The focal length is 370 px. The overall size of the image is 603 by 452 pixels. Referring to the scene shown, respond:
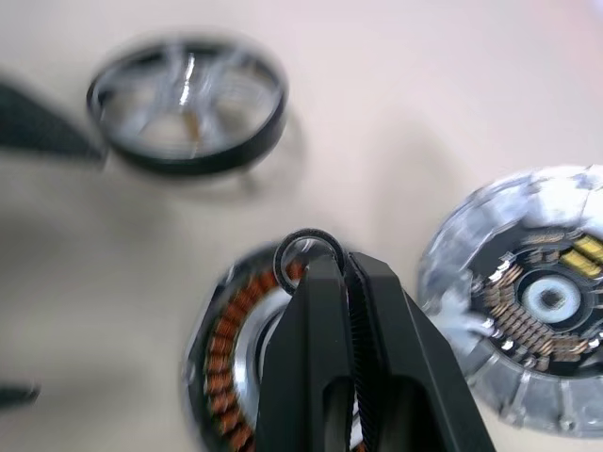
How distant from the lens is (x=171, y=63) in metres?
0.167

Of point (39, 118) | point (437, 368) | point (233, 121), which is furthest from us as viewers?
point (233, 121)

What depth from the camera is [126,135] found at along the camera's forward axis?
0.147 m

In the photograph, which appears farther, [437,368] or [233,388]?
[233,388]

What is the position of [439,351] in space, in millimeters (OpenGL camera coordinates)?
(25, -23, -66)

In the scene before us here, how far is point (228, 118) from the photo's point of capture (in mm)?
170

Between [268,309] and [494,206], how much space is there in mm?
91

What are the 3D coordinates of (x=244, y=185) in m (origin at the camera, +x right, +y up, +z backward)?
(-0.025, 0.019, -0.177)

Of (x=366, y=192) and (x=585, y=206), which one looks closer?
(x=585, y=206)

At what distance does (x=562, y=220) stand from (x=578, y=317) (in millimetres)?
35

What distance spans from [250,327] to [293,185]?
0.082 m

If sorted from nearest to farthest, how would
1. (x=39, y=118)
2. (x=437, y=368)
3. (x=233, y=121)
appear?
(x=437, y=368), (x=39, y=118), (x=233, y=121)

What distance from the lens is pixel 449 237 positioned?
0.144m

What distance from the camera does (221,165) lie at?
0.462 ft

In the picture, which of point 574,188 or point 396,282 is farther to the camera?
point 574,188

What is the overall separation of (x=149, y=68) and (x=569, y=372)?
20.5cm

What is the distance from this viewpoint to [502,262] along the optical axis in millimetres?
139

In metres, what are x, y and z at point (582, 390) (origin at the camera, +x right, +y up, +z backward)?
(0.098, -0.057, -0.128)

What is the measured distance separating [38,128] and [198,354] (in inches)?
3.16

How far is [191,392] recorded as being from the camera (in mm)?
113

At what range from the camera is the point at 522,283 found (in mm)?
137

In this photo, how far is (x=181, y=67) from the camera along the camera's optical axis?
16.7cm

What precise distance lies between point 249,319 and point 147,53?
0.126 metres
